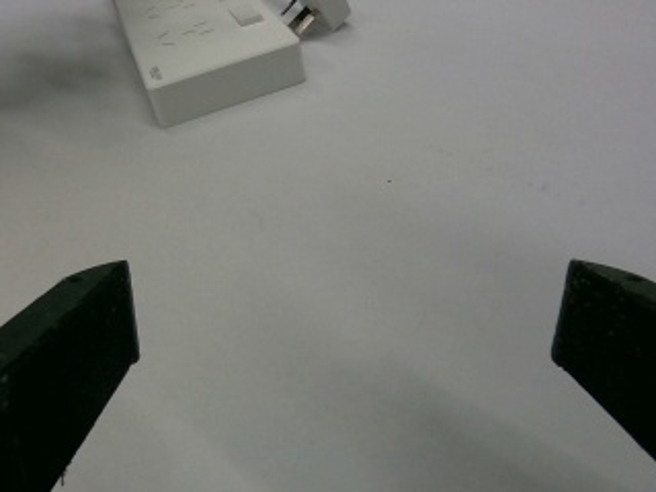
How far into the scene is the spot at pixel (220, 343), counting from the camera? 15.0 cm
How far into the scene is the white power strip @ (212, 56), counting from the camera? 23.2 cm
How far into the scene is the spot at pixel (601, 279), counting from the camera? 8.4 cm
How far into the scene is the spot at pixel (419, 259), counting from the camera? 16.8 cm
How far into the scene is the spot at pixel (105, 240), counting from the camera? 18.6 cm
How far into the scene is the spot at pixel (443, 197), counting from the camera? 18.7 cm
